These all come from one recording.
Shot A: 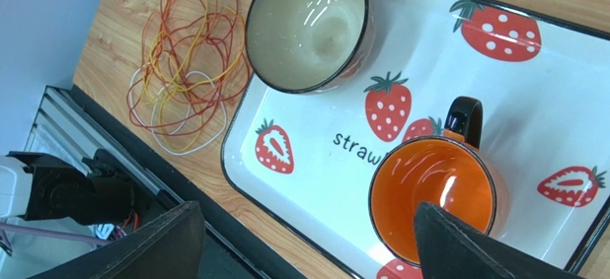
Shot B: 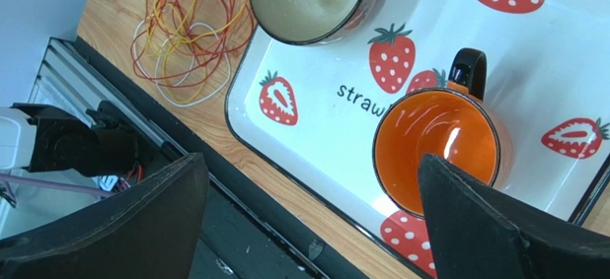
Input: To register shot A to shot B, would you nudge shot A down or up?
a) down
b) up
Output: b
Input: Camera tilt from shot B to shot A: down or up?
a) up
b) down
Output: a
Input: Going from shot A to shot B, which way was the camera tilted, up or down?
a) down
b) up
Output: a
